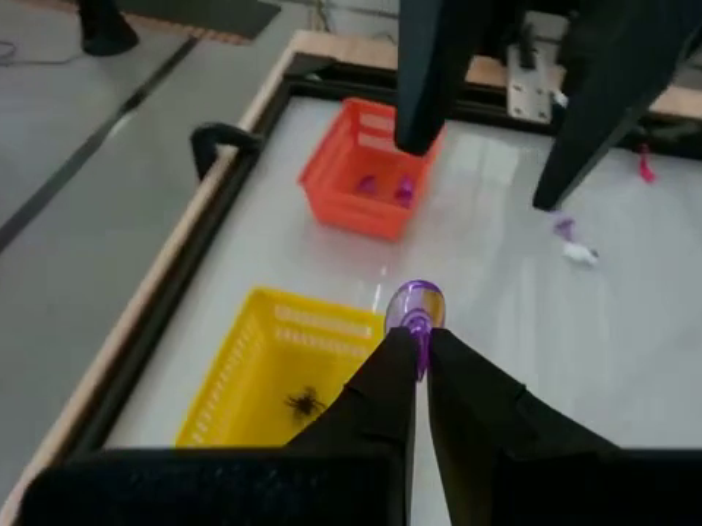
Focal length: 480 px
From the camera, how far is the surface at (237,62)? I need it in m.
In camera coordinates, the surface at (237,62) has a depth of 2.28 m.
For this photo, is the surface at (157,89) or the surface at (495,149) closer to the camera?
Comparing the surface at (157,89) with the surface at (495,149), the nearer to the camera is the surface at (495,149).
What's the camera's distance to the surface at (224,183)? I need it in m.
The camera is separated from the surface at (224,183) by 0.50 m.
Depth-wise, which is further back, the surface at (100,47) or the surface at (35,256)?
Of the surface at (100,47) and the surface at (35,256), the more distant from the viewpoint is the surface at (100,47).
Camera distance of the surface at (87,66)? I need it in m.
Seen from the camera, the surface at (87,66) lies at a depth of 2.24 m.
So how far is the surface at (224,183) from the surface at (35,256)? I need it in m.
The surface at (224,183) and the surface at (35,256) sit about 1.34 m from each other.
From the surface at (495,149), how far is the surface at (87,66)? I need it in m.
The vector from the surface at (495,149) to the surface at (87,66) has a length of 2.31 m.
